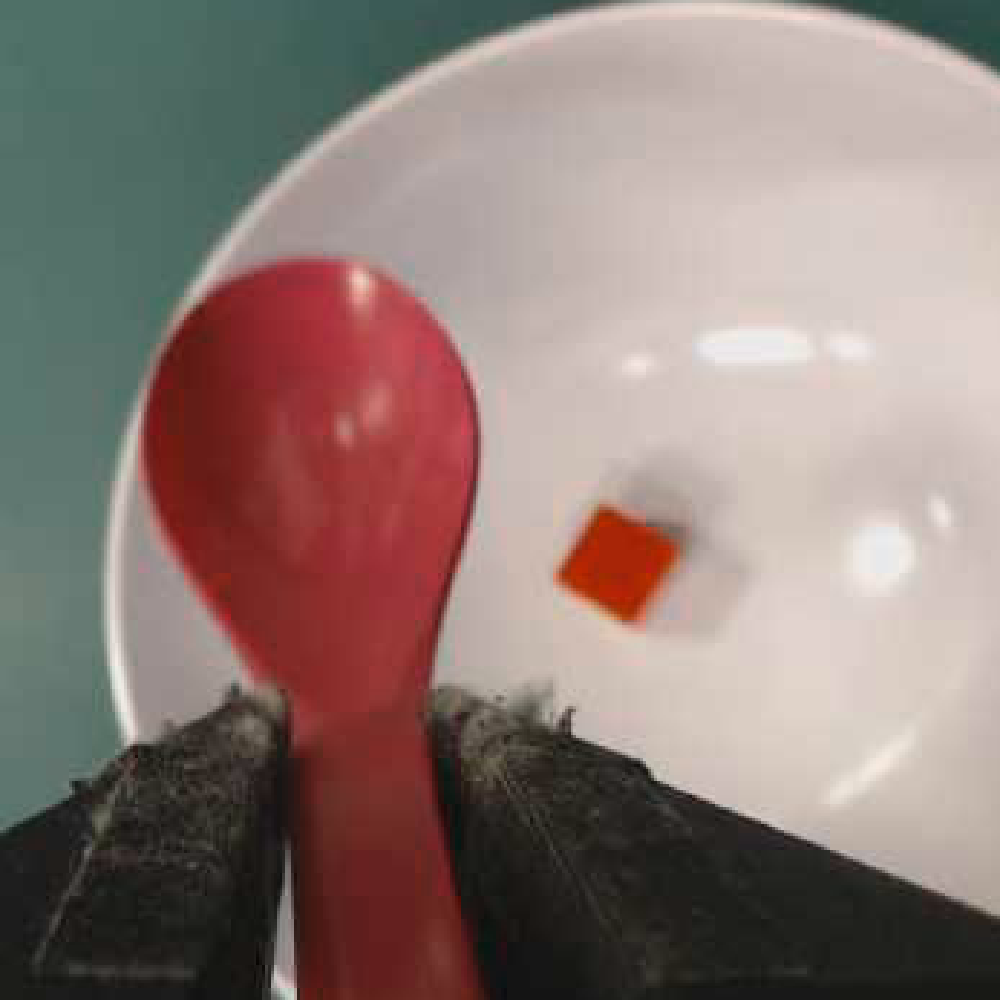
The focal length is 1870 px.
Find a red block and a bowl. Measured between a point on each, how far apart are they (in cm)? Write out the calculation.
Red block: at (618, 560), depth ≈ 27.3 cm
Bowl: at (972, 278), depth ≈ 25.6 cm
Difference across the image ≈ 5.9 cm
Depth difference = 27.3 - 25.6 = 1.7 cm
Straight-line distance = √(difference across the image² + depth difference²) = √(5.9² + 1.7²) = 6.1 cm
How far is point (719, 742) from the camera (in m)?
0.280
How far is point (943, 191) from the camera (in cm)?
25.2
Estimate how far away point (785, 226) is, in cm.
26.8
